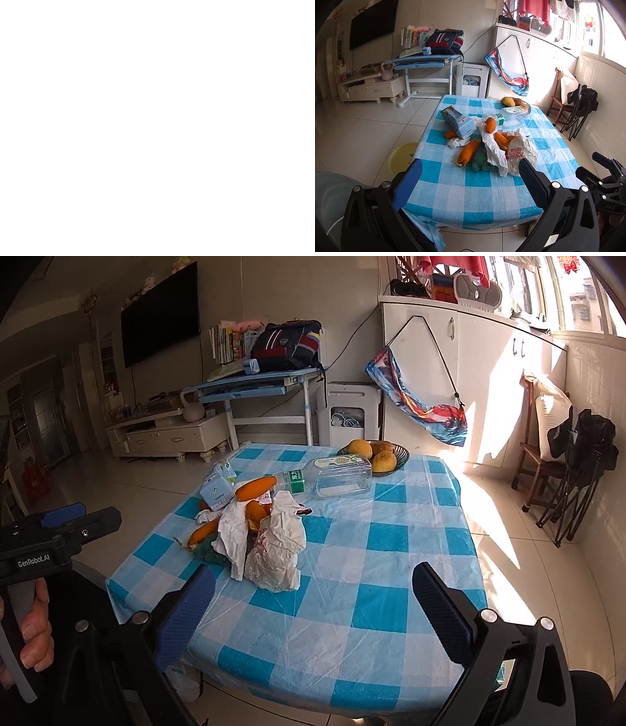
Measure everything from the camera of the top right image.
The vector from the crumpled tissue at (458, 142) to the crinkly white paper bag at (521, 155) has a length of 0.15 m.
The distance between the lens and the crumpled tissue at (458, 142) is 0.30 m.
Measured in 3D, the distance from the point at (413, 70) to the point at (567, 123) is 2.15 m.
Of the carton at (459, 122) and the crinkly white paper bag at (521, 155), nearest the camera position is the crinkly white paper bag.
